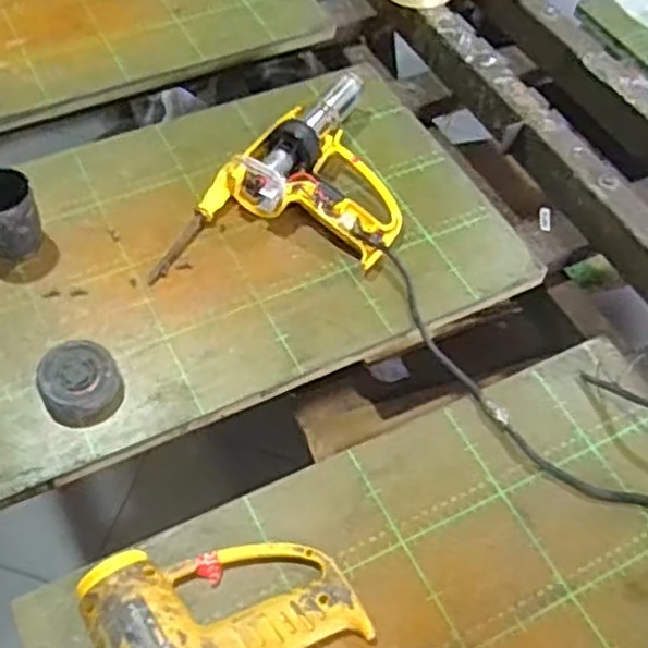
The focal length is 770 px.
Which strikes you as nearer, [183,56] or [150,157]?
[150,157]

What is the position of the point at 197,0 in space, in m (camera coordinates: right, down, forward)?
(-0.178, -0.456, 1.118)

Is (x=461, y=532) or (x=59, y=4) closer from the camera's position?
(x=461, y=532)

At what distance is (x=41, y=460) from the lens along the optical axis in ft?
2.242

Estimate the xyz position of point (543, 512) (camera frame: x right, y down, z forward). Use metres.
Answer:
(0.193, 0.165, 0.663)

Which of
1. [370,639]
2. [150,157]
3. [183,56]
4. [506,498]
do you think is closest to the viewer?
[370,639]

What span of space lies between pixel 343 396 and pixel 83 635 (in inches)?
37.30

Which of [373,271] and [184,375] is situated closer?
[184,375]

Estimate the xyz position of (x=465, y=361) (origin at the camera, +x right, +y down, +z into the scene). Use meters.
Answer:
(0.285, 0.075, 1.541)

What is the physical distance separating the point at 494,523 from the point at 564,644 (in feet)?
0.362

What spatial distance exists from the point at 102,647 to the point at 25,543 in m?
1.104

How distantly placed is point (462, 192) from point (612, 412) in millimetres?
322

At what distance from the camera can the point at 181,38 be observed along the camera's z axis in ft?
3.504

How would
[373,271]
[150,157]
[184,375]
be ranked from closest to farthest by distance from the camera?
[184,375] < [373,271] < [150,157]

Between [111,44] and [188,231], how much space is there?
370 mm

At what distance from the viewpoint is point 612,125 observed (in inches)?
39.30

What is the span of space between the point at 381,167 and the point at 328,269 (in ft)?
0.598

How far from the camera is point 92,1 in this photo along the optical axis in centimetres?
110.6

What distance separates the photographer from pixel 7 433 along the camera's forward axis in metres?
0.693

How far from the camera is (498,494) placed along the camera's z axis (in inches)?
26.46

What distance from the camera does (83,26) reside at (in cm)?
107.6

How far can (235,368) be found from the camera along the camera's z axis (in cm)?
74.2

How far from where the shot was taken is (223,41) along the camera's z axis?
106.1 centimetres
